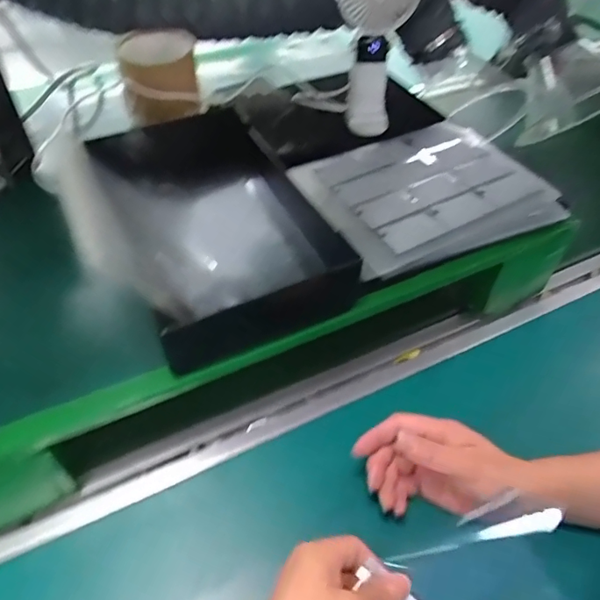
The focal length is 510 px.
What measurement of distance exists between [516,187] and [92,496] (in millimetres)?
469

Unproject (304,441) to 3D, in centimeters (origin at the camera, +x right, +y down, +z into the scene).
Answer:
(0.5, 13.7, 49.5)

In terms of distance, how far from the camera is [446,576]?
368mm

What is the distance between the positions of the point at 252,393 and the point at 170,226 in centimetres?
17.4

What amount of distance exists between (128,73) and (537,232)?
1.447 ft

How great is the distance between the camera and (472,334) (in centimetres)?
54.2

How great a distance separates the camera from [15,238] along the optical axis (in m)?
0.539

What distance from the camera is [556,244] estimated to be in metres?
0.509

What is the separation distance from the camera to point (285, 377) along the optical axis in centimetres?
50.5

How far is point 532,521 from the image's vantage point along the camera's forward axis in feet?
1.136

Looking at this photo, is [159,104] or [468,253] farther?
[159,104]

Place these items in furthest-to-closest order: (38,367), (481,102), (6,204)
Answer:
(481,102) → (38,367) → (6,204)

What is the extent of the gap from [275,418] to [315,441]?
0.162 feet

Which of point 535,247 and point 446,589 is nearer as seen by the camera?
point 446,589

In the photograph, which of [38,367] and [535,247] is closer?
[535,247]

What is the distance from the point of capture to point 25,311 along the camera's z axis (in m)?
0.571

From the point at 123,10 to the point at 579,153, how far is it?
646 mm

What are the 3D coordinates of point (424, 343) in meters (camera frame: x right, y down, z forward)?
(0.129, 0.045, 0.535)

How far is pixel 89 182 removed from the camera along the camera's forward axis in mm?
440

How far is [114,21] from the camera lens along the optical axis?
1.836ft

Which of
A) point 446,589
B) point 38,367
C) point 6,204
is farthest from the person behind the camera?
point 38,367

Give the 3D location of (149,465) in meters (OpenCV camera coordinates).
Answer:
(-0.131, 0.144, 0.447)

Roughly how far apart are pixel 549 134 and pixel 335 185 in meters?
0.447
